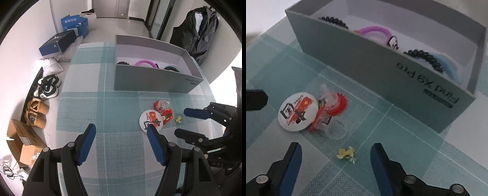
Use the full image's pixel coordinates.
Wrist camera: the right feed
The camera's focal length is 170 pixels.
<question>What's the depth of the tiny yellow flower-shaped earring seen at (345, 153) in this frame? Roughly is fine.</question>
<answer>It's roughly 13 centimetres from the lens.</answer>
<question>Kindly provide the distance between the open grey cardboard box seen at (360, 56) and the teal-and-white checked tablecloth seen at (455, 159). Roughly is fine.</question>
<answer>Just about 12 centimetres.</answer>
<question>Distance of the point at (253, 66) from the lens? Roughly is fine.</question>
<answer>Roughly 18 centimetres.</answer>
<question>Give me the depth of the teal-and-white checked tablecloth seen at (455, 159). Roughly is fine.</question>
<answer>The teal-and-white checked tablecloth seen at (455, 159) sits about 13 centimetres away.</answer>
